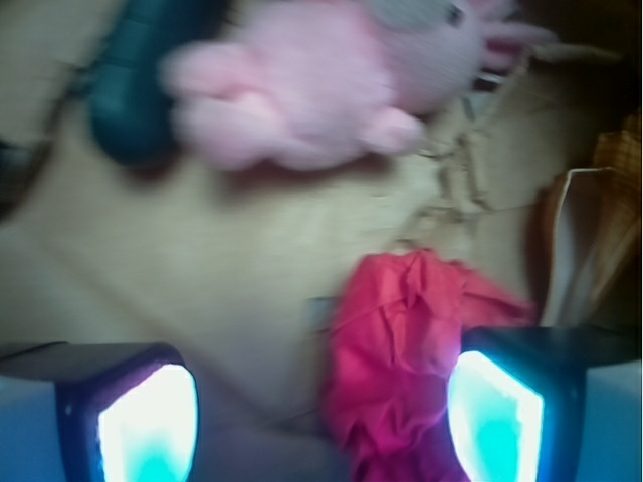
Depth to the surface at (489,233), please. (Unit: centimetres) Approx. 11.0 cm.
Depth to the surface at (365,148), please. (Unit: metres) Approx. 0.091 m.
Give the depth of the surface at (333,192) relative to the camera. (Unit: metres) Approx. 0.106 m.
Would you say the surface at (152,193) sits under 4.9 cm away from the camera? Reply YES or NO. NO.
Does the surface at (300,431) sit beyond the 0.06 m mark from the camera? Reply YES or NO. YES.
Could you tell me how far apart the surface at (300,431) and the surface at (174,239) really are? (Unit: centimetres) Approx. 7.1 cm.
